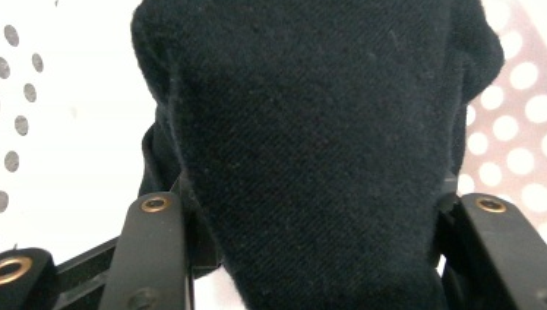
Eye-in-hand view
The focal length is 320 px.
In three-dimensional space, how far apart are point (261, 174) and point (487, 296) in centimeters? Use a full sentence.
The estimated distance from point (487, 296) to point (261, 174) is 4.5cm.
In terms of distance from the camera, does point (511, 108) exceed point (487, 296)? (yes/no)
Yes
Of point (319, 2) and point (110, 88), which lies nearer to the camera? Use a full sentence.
Of the two, point (319, 2) and point (110, 88), the one nearest the camera is point (319, 2).
